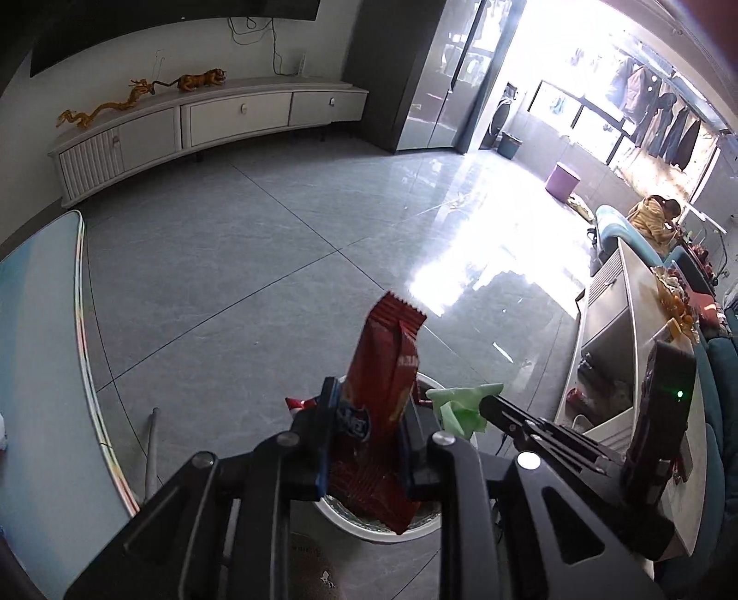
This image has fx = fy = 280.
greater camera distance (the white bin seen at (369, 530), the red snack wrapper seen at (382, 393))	the white bin
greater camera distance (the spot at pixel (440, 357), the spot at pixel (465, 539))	the spot at pixel (440, 357)
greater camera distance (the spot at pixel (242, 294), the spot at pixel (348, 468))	the spot at pixel (242, 294)
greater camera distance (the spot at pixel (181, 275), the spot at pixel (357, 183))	the spot at pixel (357, 183)
